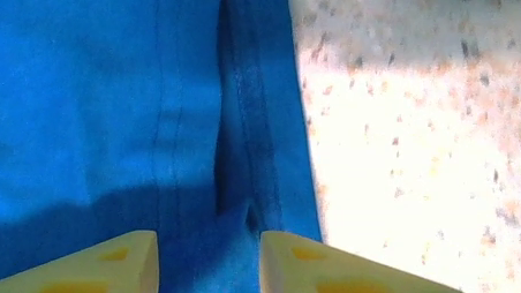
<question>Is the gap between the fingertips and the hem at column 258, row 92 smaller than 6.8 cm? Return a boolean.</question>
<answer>true</answer>
